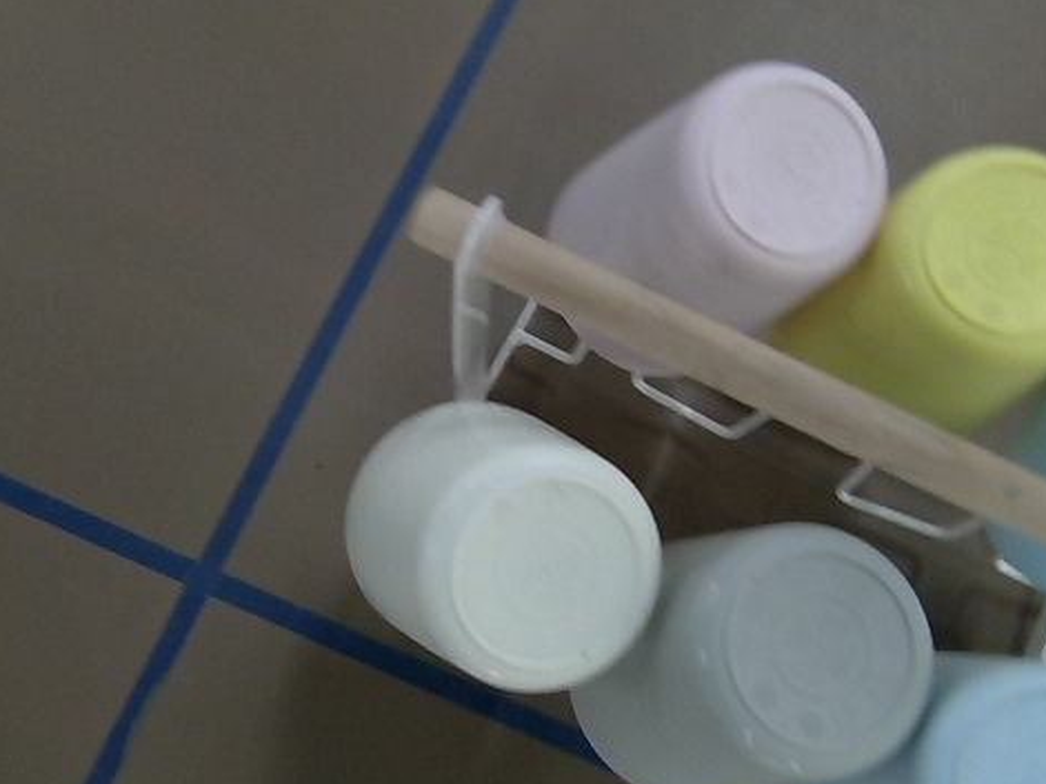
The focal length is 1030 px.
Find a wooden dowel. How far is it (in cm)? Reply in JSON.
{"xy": [649, 323], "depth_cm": 22.5}
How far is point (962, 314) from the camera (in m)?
0.24
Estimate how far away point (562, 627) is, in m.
0.23
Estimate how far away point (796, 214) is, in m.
0.25
